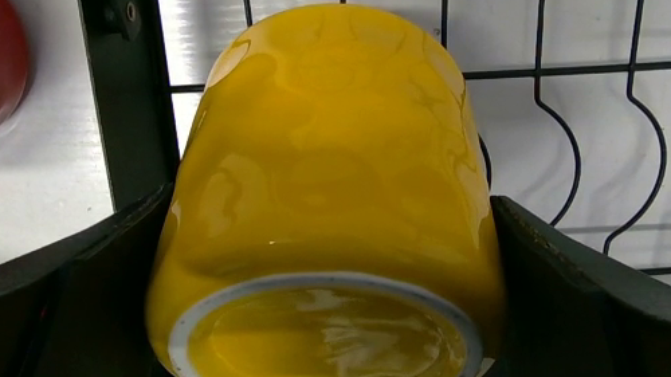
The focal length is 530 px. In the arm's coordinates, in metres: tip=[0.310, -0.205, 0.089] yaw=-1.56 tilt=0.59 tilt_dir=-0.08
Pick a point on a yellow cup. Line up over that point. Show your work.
Yellow cup: pixel (326, 291)
Spot straight below the gripper: (335, 204)
Gap right in the picture ~ -0.003 m
Gap up in the picture ~ 0.010 m (measured parallel to the ground, though from here the point appears below the landing spot)
Picture right, in the arm's axes = (cos(yaw), sin(yaw)) = (cos(-1.56), sin(-1.56)) = (0.011, -1.000)
Picture up, in the arm's axes = (-sin(yaw), cos(yaw)) = (1.000, 0.011)
Move = gap right * picture right + gap up * picture up = -0.003 * (0.011, -1.000) + 0.010 * (1.000, 0.011) = (0.010, 0.003) m
Goal = tip + move = (0.310, -0.205) + (0.010, 0.003) = (0.320, -0.202) m
Length of the move = sqrt(0.010**2 + 0.003**2) = 0.010 m
Lined up before the move (within 0.02 m)? 0.010 < 0.02, so yes
